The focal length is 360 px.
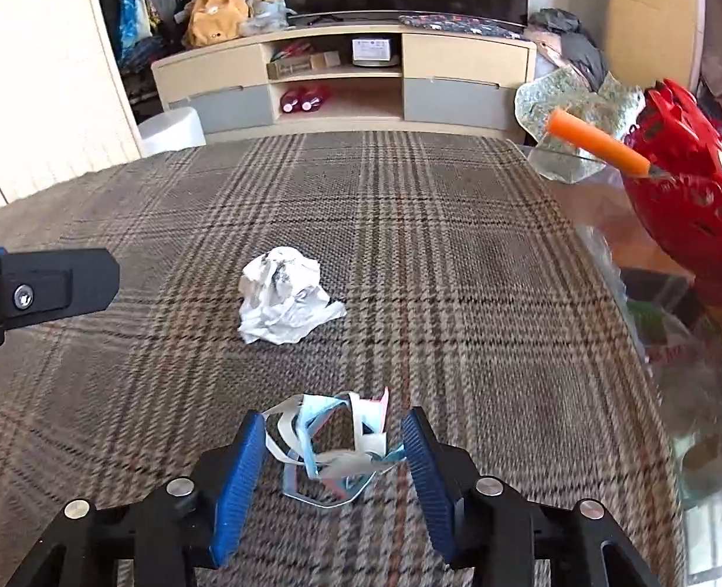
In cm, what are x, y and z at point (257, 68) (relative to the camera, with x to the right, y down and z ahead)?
(-36.8, -87.0, 114.1)

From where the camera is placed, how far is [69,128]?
68.2cm

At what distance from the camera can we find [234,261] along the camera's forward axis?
0.222 meters

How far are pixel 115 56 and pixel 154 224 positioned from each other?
72.88 inches

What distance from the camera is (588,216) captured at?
0.834ft

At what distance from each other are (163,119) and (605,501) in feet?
4.900

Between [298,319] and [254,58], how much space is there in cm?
136.1

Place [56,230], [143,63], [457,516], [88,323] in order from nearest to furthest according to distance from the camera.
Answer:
[457,516], [88,323], [56,230], [143,63]

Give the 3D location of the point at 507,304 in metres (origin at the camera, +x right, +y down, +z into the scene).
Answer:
(0.082, 0.004, 0.190)

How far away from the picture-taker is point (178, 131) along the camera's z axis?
3.430ft

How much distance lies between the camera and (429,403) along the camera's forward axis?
0.494 feet

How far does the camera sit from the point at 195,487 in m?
0.065

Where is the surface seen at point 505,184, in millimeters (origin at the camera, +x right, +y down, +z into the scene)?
(125, -96, 286)

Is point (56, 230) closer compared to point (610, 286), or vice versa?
point (610, 286)

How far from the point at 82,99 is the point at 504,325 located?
1149mm

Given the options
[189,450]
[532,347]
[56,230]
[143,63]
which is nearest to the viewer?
[189,450]

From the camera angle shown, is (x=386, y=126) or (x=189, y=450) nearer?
(x=189, y=450)

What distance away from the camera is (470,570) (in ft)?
0.325

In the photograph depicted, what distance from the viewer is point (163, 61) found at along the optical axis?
1.072 meters

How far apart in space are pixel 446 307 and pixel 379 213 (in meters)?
0.097

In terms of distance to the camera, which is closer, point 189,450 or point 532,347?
point 189,450

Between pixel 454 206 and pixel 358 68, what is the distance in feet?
4.092

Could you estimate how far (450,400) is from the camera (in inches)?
5.95
